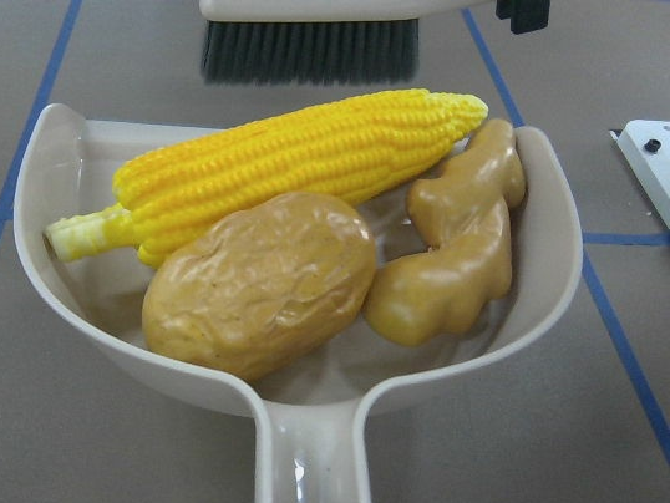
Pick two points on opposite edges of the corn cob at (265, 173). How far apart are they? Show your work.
True span ~ 19.5 cm
Edges: (50, 240), (485, 106)
Span in pixels = sqrt((485 - 50)**2 + (240 - 106)**2) = 455 px
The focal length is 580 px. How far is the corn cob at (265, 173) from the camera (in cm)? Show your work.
Distance from the camera = focal length * true span / span in pixels = 580 * 19.5 / 455 = 24.9 cm
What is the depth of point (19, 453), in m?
0.299
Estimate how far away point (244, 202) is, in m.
0.227
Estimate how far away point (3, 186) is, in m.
0.425
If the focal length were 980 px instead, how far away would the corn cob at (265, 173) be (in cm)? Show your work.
Distance from the camera = focal length * true span / span in pixels = 980 * 19.5 / 455 = 42.0 cm
